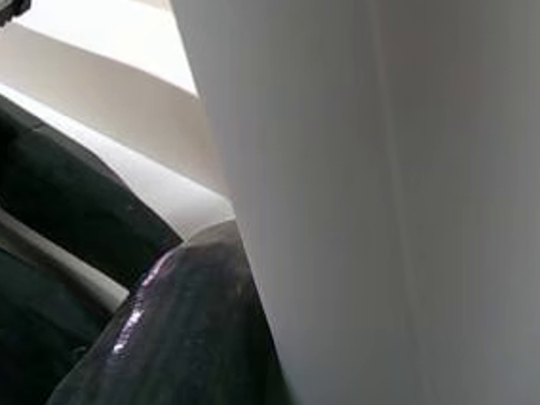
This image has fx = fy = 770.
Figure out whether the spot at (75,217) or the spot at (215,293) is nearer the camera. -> The spot at (215,293).
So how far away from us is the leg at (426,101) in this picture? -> ~5.1 cm.
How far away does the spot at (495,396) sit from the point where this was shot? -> ~6.0 cm.
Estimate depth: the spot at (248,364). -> ~6.8 cm.
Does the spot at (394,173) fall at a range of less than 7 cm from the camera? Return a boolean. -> True
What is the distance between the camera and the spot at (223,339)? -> ~6.6 cm.
